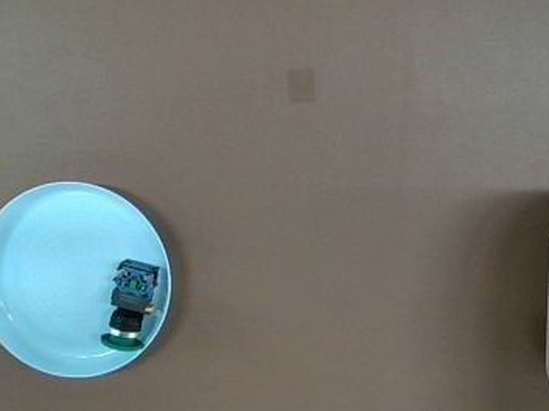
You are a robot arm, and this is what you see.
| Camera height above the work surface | 21.9 in. |
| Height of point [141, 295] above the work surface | 1.0 in. |
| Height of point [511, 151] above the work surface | 0.0 in. |
